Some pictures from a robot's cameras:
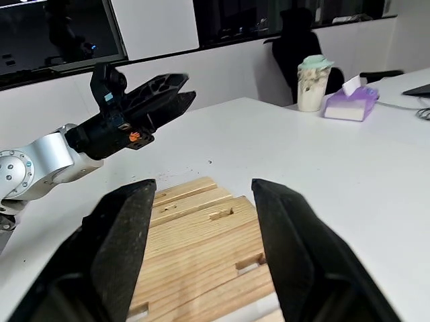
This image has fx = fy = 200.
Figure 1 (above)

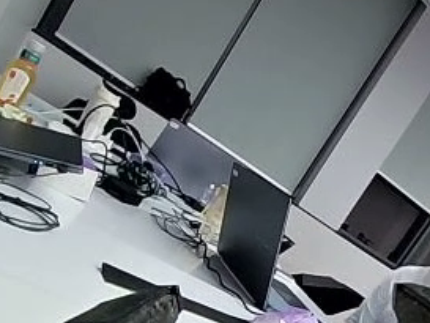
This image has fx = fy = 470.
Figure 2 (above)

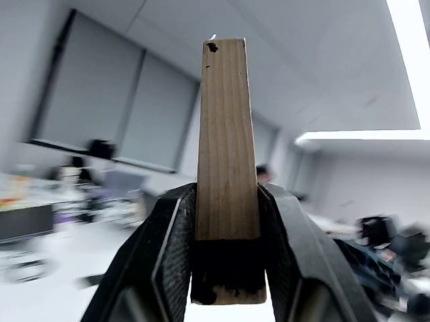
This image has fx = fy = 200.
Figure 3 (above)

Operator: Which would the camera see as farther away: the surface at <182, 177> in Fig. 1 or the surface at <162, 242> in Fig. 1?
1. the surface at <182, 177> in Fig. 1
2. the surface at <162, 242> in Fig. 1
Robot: 1. the surface at <182, 177> in Fig. 1
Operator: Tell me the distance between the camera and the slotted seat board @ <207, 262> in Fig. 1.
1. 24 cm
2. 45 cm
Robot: 1. 24 cm
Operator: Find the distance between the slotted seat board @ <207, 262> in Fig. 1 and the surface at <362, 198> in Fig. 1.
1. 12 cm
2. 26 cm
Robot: 2. 26 cm
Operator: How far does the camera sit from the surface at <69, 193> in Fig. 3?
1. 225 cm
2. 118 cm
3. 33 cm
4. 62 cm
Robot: 2. 118 cm
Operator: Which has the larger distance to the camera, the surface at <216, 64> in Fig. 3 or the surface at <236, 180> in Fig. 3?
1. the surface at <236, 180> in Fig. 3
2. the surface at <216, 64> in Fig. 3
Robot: 2. the surface at <216, 64> in Fig. 3
